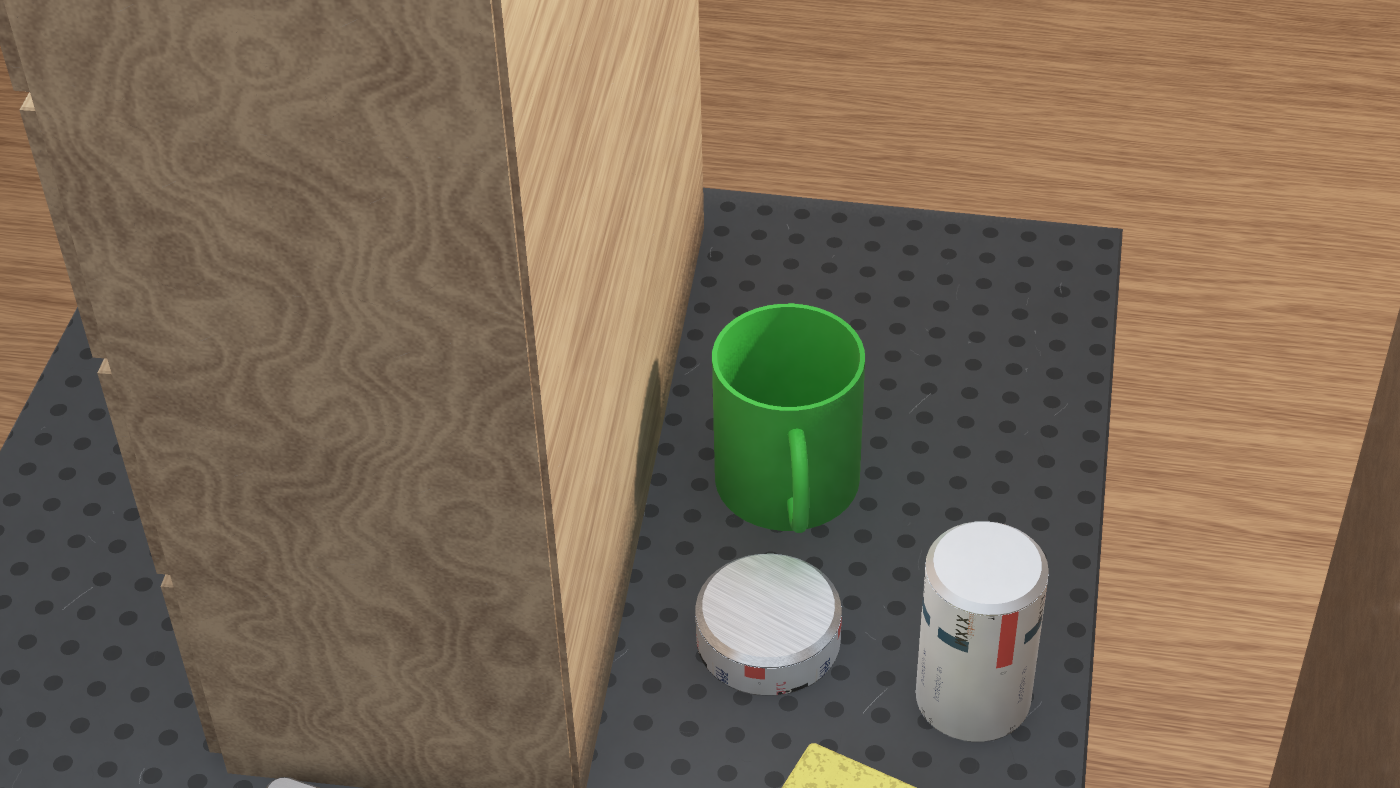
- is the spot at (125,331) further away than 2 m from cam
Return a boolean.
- False
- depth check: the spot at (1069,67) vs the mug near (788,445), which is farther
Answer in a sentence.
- The spot at (1069,67) is further away.
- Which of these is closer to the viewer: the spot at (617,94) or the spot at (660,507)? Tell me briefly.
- Looks like the spot at (617,94).
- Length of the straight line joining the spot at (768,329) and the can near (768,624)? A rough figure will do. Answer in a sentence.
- They're about 0.2 m apart.
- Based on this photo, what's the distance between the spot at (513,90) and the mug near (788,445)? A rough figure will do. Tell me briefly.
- Roughly 0.5 m.
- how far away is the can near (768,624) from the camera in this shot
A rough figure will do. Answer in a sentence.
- The camera is 1.3 m from the can near (768,624).
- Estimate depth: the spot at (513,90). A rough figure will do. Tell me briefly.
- Roughly 0.9 m.
